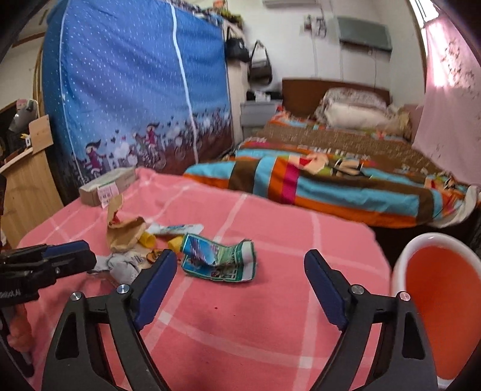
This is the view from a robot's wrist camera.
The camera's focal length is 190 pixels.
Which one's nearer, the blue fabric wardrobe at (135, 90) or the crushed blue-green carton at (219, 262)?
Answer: The crushed blue-green carton.
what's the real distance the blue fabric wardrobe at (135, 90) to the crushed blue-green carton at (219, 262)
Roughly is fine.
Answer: 38 inches.
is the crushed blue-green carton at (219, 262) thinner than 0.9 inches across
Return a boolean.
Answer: False
